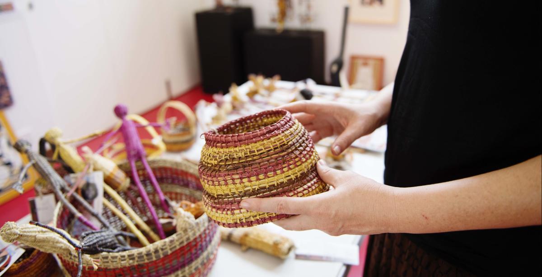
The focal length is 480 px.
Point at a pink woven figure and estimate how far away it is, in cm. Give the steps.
Pixel: (136, 156)
Endpoints: (119, 104), (164, 237)
Apparent span = √((164 - 119)² + (237 - 104)²) = 140 px
Physical span ≈ 23.0 cm
Depth = focal length · physical span / apparent span = 480 · 23.0 / 140 = 78.9 cm
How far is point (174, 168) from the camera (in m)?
0.792
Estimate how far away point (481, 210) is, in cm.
46.9
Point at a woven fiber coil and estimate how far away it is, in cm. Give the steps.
Pixel: (257, 166)
Endpoints: (203, 196), (309, 136)
Apparent span = √((309 - 203)² + (196 - 136)²) = 122 px
Physical span ≈ 13.9 cm
Depth = focal length · physical span / apparent span = 480 · 13.9 / 122 = 54.7 cm
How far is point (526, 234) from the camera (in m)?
0.492
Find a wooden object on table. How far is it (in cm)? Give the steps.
Pixel: (258, 240)
Endpoints: (220, 231), (292, 248)
Apparent span = √((292 - 220)² + (248 - 231)²) = 74 px
Physical span ≈ 11.2 cm
Depth = focal length · physical span / apparent span = 480 · 11.2 / 74 = 72.6 cm
